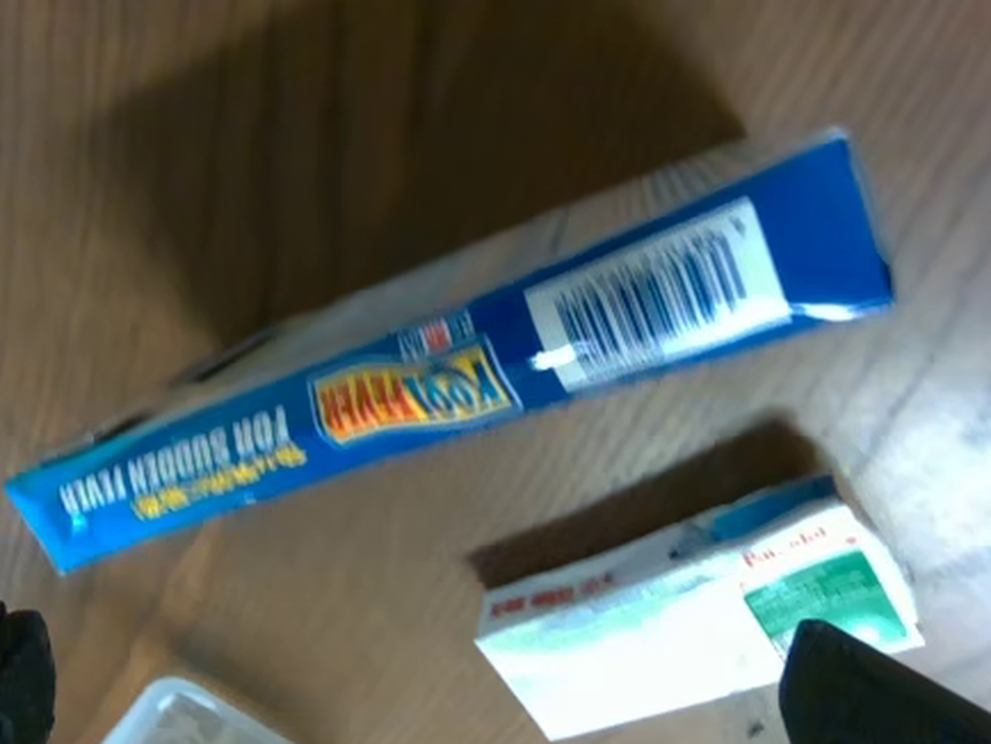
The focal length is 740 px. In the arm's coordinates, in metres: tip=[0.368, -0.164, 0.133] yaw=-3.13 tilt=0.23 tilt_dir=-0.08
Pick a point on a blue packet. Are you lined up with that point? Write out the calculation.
Blue packet: pixel (750, 268)
Spot straight below the gripper: (527, 338)
Offset right in the picture ≈ 0.039 m
Offset up in the picture ≈ 0.047 m
Picture right, in the arm's axes = (cos(yaw), sin(yaw)) = (cos(-3.13), sin(-3.13)) = (-1.000, -0.012)
Picture up, in the arm's axes = (-sin(yaw), cos(yaw)) = (0.012, -1.000)
Move = offset right × picture right + offset up × picture up = 0.039 × (-1.000, -0.012) + 0.047 × (0.012, -1.000) = (-0.038, -0.047) m
New position = tip + move = (0.368, -0.164) + (-0.038, -0.047) = (0.330, -0.211) m
Distance to move = √((-0.038)² + (-0.047)²) = 0.060 m
Lined up (within 0.02 m)? 0.060 ≥ 0.02, so no
